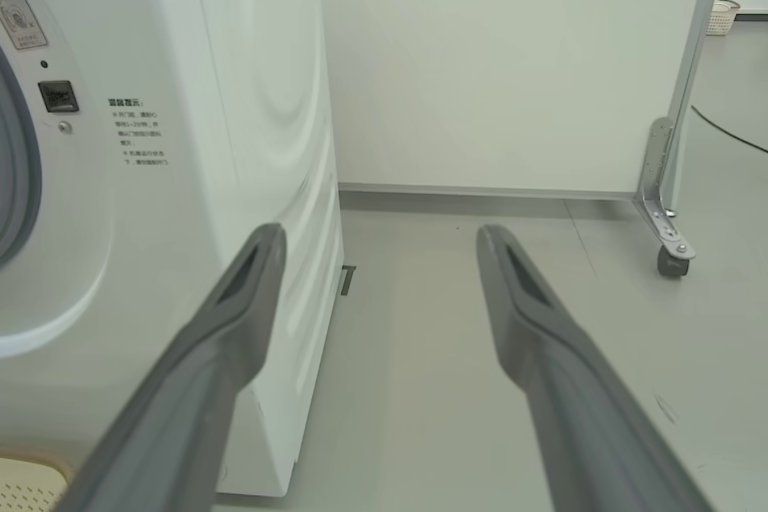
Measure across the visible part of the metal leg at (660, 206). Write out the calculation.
Physical span ≈ 26.3 cm
Edge pixels: (650, 132), (671, 276)
Span in pixels = √((671 - 650)² + (276 - 132)²) = 146 px
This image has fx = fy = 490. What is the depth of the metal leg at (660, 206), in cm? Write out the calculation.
Depth = focal length · physical span / span in pixels = 490 · 26.3 / 146 = 88.3 cm
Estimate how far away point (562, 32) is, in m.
0.81
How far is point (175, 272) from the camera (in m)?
0.36
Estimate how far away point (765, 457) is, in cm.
55.2
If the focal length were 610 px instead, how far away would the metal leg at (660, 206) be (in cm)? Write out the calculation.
Depth = focal length · physical span / span in pixels = 610 · 26.3 / 146 = 109.9 cm
